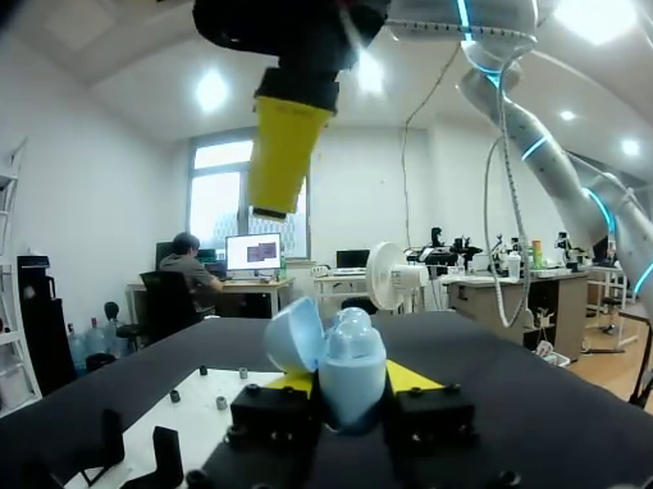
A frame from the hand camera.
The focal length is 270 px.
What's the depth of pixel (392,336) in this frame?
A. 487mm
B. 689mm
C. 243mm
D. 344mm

A. 487mm

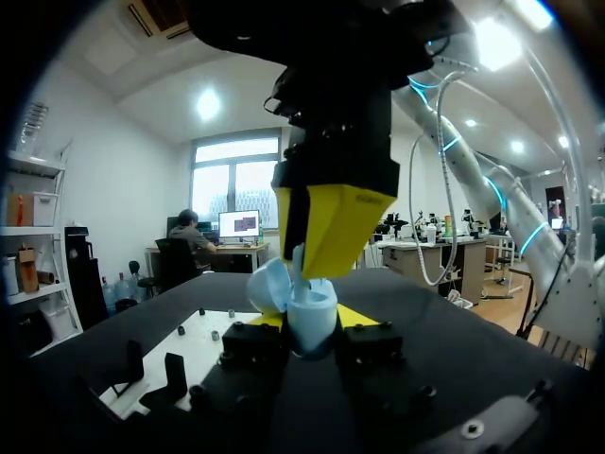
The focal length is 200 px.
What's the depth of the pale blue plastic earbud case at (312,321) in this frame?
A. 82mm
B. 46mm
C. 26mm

A. 82mm

